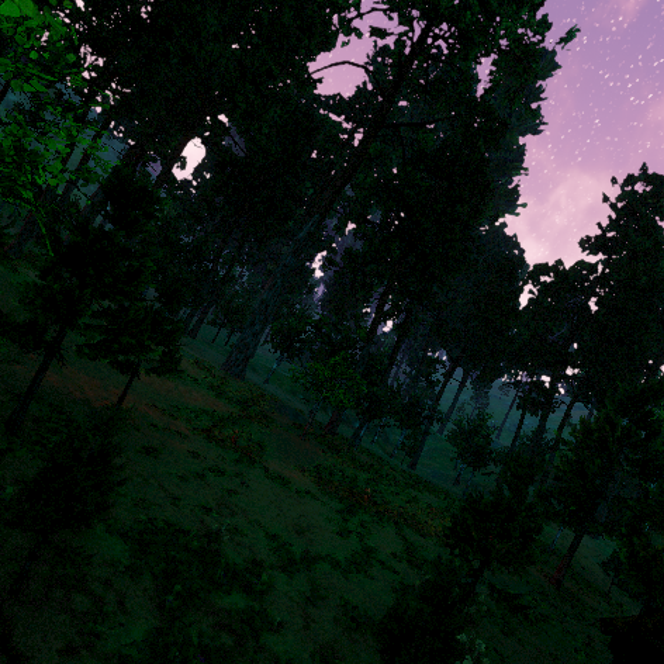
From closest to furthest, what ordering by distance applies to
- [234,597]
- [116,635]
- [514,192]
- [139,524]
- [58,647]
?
[58,647] → [116,635] → [234,597] → [139,524] → [514,192]

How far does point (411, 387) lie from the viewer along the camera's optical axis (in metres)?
71.1

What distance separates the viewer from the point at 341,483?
81.2 ft

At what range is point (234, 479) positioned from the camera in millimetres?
18412

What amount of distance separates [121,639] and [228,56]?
41801 mm

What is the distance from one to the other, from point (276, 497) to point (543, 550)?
21278mm

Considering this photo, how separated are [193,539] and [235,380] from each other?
19.8m

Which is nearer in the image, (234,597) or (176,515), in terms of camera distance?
(234,597)

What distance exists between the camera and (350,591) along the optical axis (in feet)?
45.6

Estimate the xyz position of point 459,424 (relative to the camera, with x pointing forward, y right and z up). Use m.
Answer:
(42.23, 12.17, -8.83)

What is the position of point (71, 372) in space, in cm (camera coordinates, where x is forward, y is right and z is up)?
(2247, -1258, -197)

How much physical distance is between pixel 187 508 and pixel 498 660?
10.8 meters

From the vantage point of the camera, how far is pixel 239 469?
781 inches

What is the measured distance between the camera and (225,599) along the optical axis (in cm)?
1079

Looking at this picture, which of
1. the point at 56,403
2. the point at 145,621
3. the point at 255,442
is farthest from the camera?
the point at 255,442

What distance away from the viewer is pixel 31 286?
39.7ft

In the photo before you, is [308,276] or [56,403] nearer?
[56,403]

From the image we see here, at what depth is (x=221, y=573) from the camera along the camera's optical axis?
11335 mm

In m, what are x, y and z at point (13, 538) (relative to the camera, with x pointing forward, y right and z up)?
(9.73, -6.64, -4.32)

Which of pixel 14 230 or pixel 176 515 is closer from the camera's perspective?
pixel 176 515

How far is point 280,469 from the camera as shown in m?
22.5

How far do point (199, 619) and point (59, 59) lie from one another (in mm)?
16378

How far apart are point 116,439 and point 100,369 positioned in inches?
338
